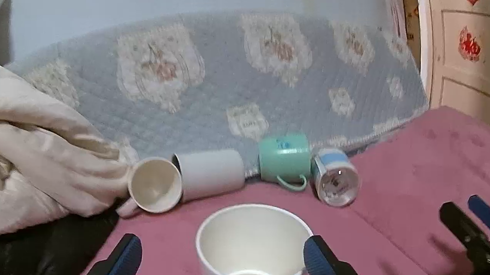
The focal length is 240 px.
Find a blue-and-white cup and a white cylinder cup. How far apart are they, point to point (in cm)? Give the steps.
Blue-and-white cup: pixel (335, 180), depth ≈ 35.5 cm
White cylinder cup: pixel (211, 171), depth ≈ 36.9 cm
Offset across the image ≈ 20.2 cm
Depth offset = 36.9 − 35.5 = 1.4 cm
Total distance = √(offset across the image² + depth offset²) = √(20.2² + 1.4²) = 20.2 cm
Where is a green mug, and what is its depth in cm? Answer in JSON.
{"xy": [283, 158], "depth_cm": 39.3}
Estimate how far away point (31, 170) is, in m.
0.215
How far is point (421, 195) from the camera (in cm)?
30.6
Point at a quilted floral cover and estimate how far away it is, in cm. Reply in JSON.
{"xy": [221, 78], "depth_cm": 49.2}
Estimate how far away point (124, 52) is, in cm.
43.0
